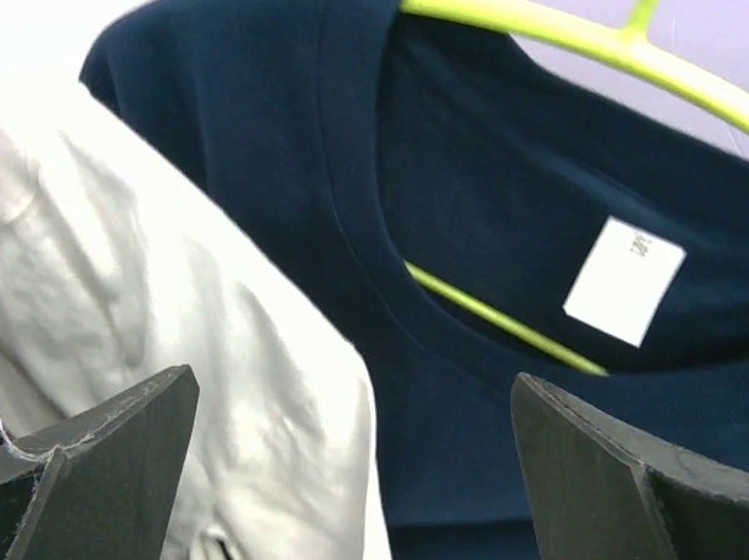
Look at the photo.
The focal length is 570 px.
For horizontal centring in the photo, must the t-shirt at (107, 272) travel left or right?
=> right
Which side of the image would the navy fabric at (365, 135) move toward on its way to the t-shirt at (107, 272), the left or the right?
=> left
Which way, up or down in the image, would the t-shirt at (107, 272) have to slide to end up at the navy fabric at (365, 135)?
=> up
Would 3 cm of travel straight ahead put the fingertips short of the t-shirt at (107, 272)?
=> yes
